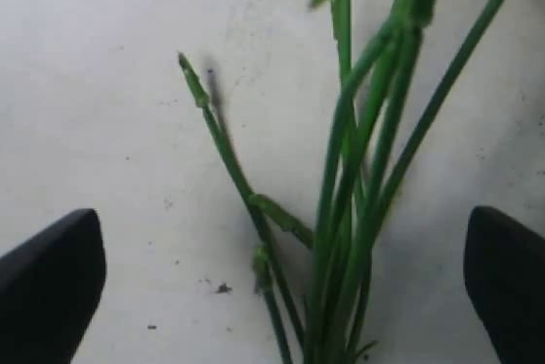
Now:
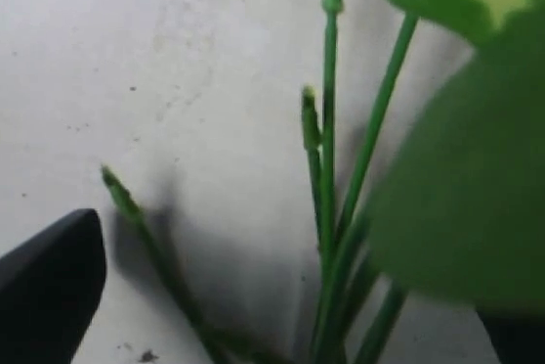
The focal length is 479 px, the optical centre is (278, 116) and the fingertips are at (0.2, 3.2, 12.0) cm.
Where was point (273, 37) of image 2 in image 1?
[316, 24]
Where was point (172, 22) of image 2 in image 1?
[239, 18]
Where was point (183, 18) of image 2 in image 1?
[247, 14]
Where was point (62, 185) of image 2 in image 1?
[156, 148]
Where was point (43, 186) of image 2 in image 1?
[142, 150]
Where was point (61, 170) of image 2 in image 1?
[156, 137]
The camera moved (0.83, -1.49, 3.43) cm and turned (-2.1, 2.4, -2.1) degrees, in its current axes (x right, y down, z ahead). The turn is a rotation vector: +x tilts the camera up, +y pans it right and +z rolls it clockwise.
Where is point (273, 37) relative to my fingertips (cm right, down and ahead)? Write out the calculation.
In image 1: (316, 24)
Lens distortion: small
With the camera's turn undone = (316, 24) rotated by (2.1, -2.4, 2.1) degrees = (300, 7)
Shift in y = 7 - 37 = -30 px
Pixels from centre = 7 - 116 = -109 px
Depth = (focal length * move down - pixels from centre * move ahead) / shift = (479 * (-1.49) - (-109) * 3.43) / (-30) = (-713.71 - (-373.87)) / (-30) = -339.84 / (-30) = 11.3 cm
Right of the camera = (x - centre x) * depth / focal length = (273 - 278) * 11.3 / 479 = -0.1 cm
Down from the camera = (y - centre y) * depth / focal length = (37 - 116) * 11.3 / 479 = -1.9 cm
From the fingertips = (right, down, depth) - fingertips = (-0.1, -1.9, 11.3) - (0.2, 3.2, 12.0) = (-0.3, -5.1, -0.7) cm
Is that point where the fingertips would close? no
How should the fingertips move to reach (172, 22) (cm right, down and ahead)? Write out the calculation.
In image 1: (239, 18)
Lens distortion: small
With the camera's turn undone = (239, 18) rotated by (2.1, -2.4, 2.1) degrees = (222, -3)
Shift in x = 222 - 172 = 50 px
Pixels from centre = 222 - 278 = -56 px
Depth = (focal length * move right - pixels from centre * move ahead) / shift = (479 * 0.83 - (-56) * 3.43) / 50 = (397.57 - (-192.08)) / 50 = 589.65 / 50 = 11.8 cm
Right of the camera = (x - centre x) * depth / focal length = (172 - 278) * 11.8 / 479 = -2.6 cm
Down from the camera = (y - centre y) * depth / focal length = (22 - 116) * 11.8 / 479 = -2.3 cm
From the fingertips = (right, down, depth) - fingertips = (-2.6, -2.3, 11.8) - (0.2, 3.2, 12.0) = (-2.8, -5.5, -0.2) cm
Is that point where the fingertips would close? no
